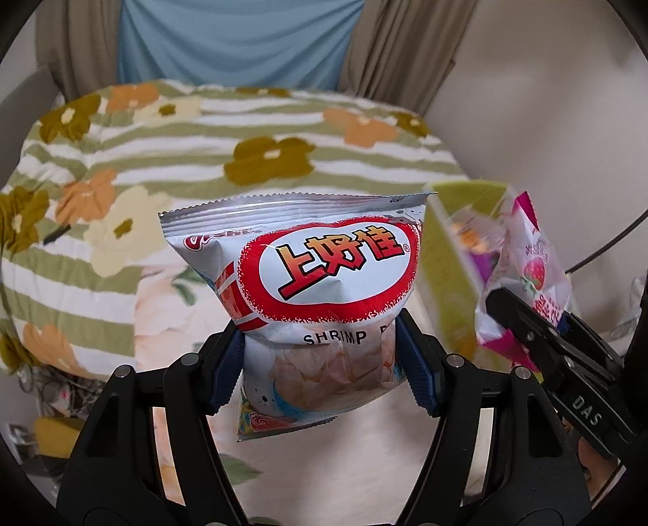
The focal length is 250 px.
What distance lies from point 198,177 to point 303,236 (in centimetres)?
65.7

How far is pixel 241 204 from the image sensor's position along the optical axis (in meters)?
0.086

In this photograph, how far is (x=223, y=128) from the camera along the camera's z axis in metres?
0.717

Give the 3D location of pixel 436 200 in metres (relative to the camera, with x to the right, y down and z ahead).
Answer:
(0.143, -0.059, 0.292)

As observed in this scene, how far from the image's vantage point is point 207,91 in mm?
838

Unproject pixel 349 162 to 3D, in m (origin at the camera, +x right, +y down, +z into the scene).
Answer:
(0.080, -0.272, 0.772)

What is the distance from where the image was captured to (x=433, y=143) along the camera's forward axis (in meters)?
1.004

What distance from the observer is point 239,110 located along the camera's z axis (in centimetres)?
78.3

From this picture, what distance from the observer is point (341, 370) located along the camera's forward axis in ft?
0.243

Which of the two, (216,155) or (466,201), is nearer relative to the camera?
(466,201)

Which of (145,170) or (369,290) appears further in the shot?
(145,170)

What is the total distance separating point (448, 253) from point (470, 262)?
0.112ft

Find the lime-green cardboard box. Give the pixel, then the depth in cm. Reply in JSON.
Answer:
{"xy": [449, 259], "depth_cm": 27.8}

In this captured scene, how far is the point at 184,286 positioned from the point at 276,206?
10.36 inches

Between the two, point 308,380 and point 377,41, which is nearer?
point 308,380

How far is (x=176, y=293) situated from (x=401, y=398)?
0.317 metres

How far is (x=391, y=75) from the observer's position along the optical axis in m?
1.168

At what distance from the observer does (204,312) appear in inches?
10.71
